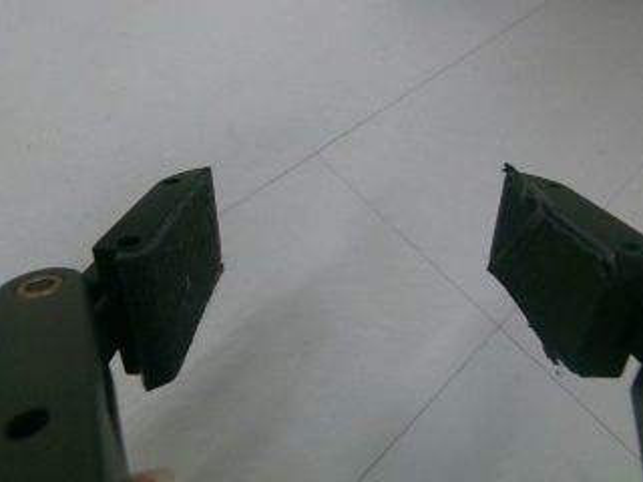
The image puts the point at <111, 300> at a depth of 8 cm.
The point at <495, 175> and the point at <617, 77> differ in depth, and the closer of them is the point at <495, 175>.
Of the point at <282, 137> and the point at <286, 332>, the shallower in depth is the point at <286, 332>.
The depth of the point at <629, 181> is 18 cm.
